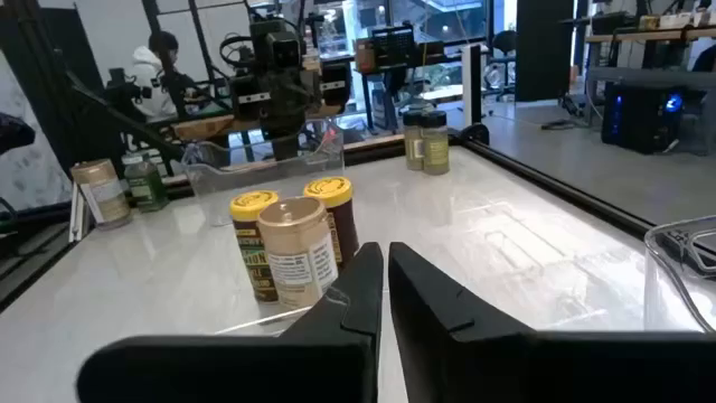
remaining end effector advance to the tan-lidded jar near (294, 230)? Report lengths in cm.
About 16.5 cm along the axis.
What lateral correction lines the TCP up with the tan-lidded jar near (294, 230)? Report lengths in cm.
Maybe 6.0 cm to the left.
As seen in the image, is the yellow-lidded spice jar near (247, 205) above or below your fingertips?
In the image, the yellow-lidded spice jar near (247, 205) is above the fingertips.
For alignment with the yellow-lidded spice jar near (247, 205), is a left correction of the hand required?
yes
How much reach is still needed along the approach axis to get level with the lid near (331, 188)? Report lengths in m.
0.240 m in the pointing direction.
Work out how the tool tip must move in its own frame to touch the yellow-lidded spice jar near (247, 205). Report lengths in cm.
Move the gripper 11.4 cm to the left, 6.9 cm down and 22.3 cm forward.
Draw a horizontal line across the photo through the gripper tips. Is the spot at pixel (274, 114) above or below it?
The spot at pixel (274, 114) appears above the gripper tips in the photo.
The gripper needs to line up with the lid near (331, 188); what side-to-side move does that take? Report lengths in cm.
3.6 cm to the left, more or less.
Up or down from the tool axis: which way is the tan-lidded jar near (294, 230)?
For pointing at the tan-lidded jar near (294, 230), the required vertical shift in the gripper frame is down.
